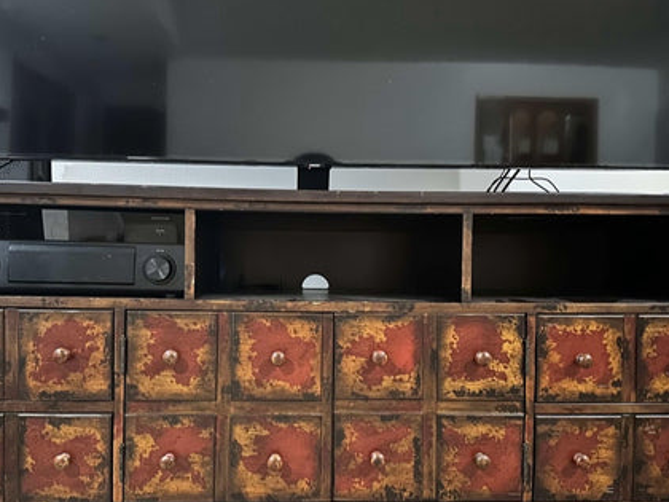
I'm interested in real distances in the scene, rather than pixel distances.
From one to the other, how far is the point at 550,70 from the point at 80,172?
113 centimetres

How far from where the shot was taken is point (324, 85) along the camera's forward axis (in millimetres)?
1278

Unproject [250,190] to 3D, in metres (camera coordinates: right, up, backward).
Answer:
(-0.15, 0.11, -1.12)

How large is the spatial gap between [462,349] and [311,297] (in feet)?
1.02

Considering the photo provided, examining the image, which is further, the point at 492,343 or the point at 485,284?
the point at 485,284

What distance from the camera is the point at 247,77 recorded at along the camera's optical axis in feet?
4.16

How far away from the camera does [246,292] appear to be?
1300 millimetres

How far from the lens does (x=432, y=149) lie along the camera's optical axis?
4.26ft

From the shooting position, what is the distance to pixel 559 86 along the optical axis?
1311mm

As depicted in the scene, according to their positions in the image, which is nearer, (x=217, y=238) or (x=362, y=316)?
(x=362, y=316)

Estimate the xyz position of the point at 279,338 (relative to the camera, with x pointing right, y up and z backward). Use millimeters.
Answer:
(-103, -165, -1126)

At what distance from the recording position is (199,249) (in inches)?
46.8

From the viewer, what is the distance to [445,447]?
1.15m

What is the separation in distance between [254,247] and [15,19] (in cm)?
70

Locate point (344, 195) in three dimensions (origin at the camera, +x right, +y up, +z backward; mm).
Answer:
(18, 102, -1123)

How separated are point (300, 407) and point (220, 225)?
1.71 feet

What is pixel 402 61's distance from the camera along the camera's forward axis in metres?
1.29

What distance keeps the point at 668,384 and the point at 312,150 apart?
0.84 meters

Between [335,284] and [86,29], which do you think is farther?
[335,284]

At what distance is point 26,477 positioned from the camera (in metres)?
1.08

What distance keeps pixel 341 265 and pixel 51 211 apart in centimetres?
67
